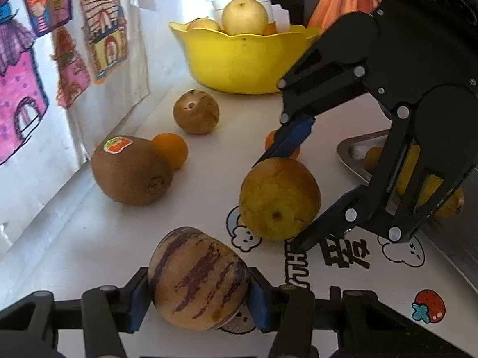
> How much distance separates the camera from the yellow-brown fruit at <279, 198>?
Roughly 16.4 cm.
> I'm curious how wide the brown round fruit at <196, 111> is.
Roughly 4.9 cm.
> Could you work out the distance between the stickered kiwi at <130, 170> and the metal tray at <350, 151>?
Roughly 20.9 cm.
> With the gripper opened to 3.9 cm, will the stickered kiwi fit between the fingers? Write 1 for yes and 0 for no.
0
> How far away does the white printed tabletop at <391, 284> sit from the point where this was shot?
Roughly 16.0 cm.
